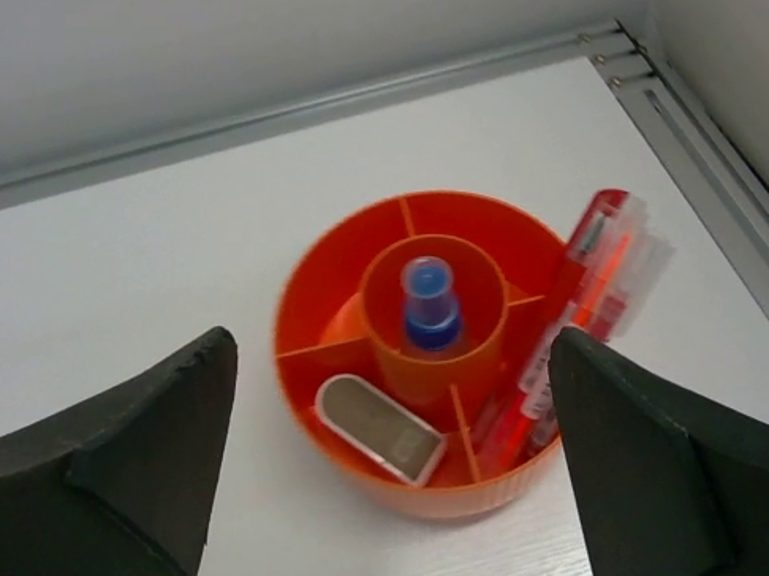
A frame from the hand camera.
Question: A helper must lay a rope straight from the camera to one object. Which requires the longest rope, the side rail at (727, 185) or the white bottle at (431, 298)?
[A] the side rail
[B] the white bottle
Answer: A

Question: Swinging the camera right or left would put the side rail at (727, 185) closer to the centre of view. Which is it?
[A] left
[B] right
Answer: B

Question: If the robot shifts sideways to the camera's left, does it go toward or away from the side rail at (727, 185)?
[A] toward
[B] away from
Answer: B

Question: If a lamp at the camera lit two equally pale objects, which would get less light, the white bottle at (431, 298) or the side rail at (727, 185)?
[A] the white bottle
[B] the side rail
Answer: B

